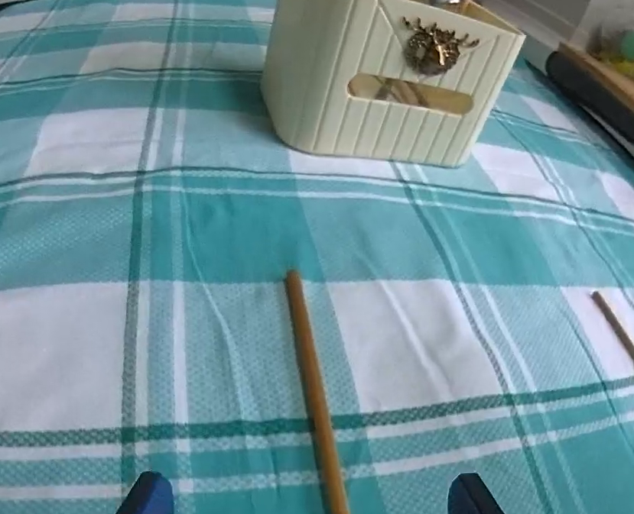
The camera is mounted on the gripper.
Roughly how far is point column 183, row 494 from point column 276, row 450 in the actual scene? approx. 40mm
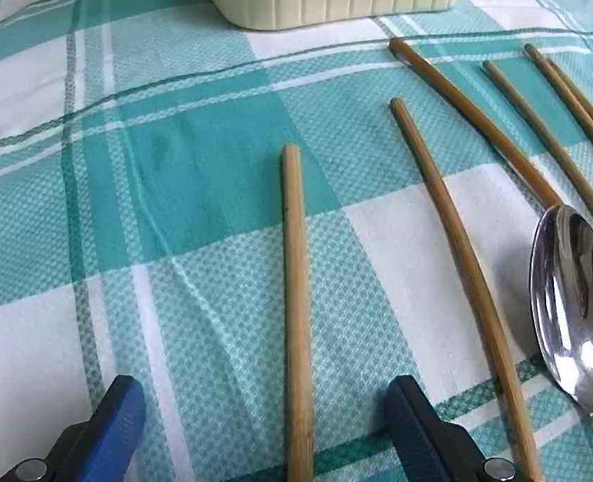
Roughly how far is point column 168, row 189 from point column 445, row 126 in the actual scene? approx. 120mm
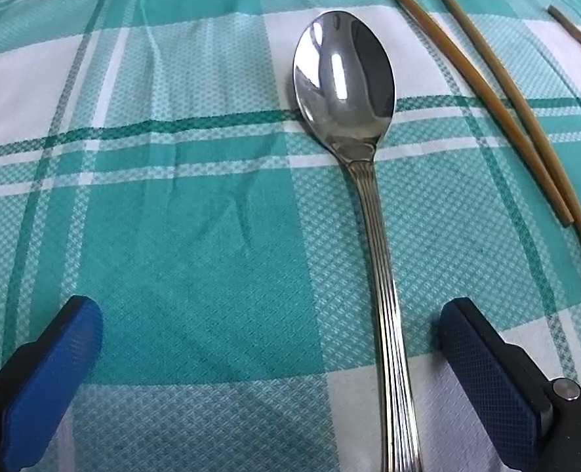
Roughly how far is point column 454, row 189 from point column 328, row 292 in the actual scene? approx. 60mm
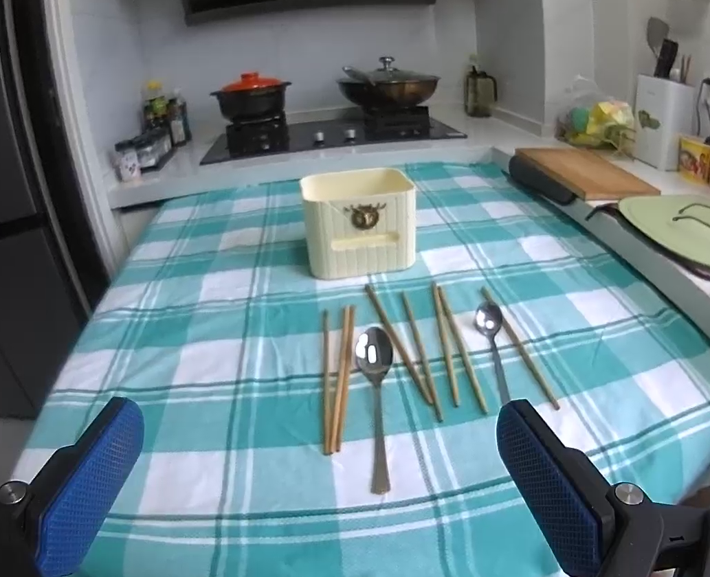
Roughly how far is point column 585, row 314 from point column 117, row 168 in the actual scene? approx. 1145mm
